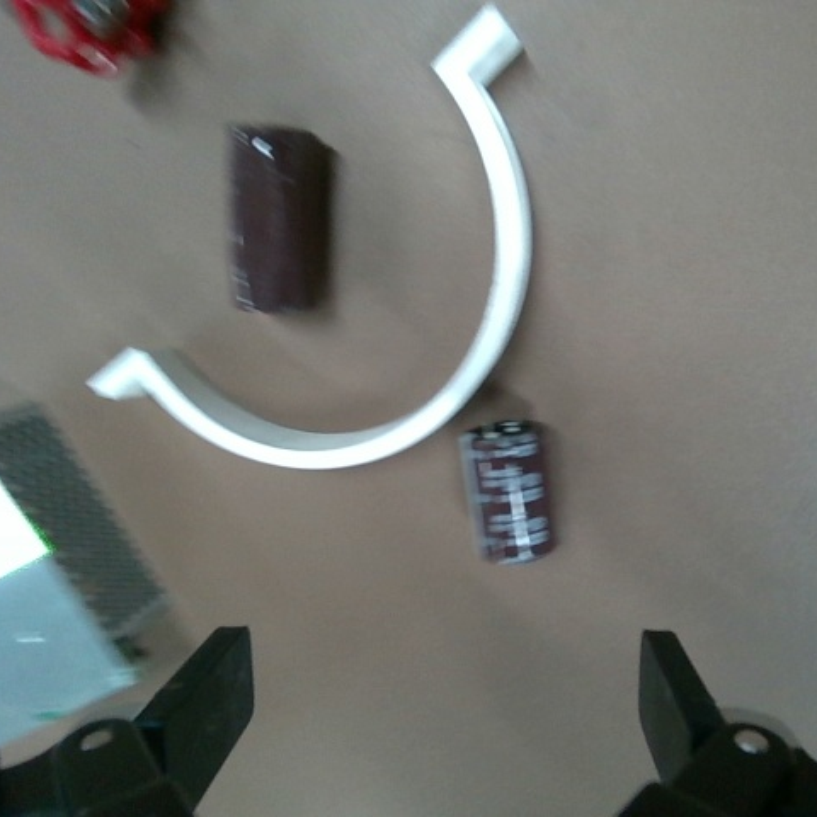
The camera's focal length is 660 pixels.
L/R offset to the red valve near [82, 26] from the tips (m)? 0.118m to the left
